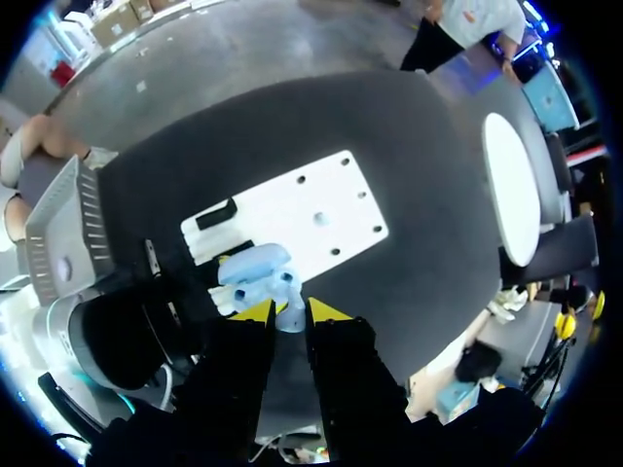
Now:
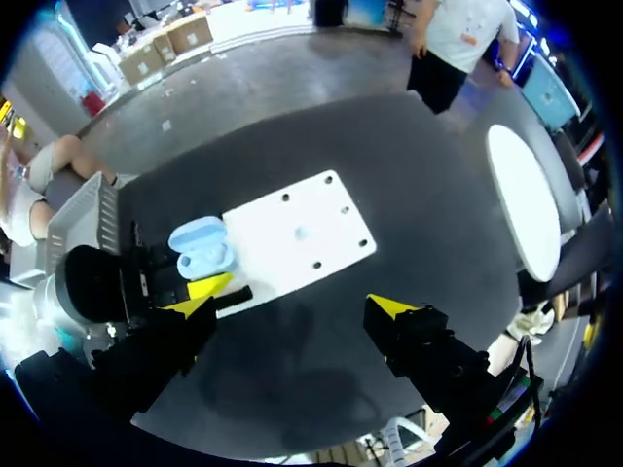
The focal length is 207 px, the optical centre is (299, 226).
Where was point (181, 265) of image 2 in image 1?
[236, 297]
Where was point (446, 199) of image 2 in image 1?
[448, 188]
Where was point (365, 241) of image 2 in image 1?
[380, 227]
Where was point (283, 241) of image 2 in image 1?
[301, 228]
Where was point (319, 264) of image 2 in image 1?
[338, 250]
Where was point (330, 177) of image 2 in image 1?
[347, 159]
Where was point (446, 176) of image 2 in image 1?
[449, 165]
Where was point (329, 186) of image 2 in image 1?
[345, 168]
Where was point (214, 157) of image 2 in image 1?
[214, 128]
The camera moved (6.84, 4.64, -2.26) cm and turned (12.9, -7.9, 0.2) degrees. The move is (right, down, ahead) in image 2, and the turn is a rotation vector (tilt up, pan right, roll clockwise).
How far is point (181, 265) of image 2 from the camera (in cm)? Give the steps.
In image 1: (236, 297)
Lens distortion: too large to triangulate
Depth by eye ≈ 14.3 cm
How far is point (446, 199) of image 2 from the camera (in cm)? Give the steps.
In image 1: (448, 188)
Lens distortion: too large to triangulate
Depth by eye ≈ 33.6 cm
